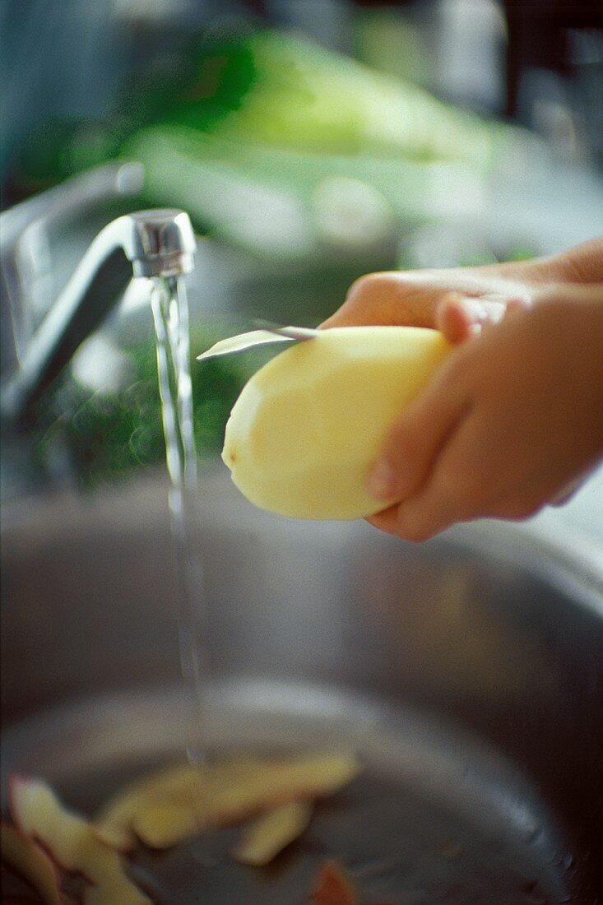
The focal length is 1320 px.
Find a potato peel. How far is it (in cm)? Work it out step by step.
Pixel: (221, 795)
Endpoints: (98, 824), (359, 765)
Size in pixels = sqrt((359 - 98)**2 + (824 - 765)**2) = 268 px
True size ~ 10.0 cm
Depth = focal length * true size / size in pixels = 1320 * 10.0 / 268 = 49.3 cm
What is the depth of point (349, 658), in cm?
53.6
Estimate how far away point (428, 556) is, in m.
0.510
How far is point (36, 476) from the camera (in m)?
0.525
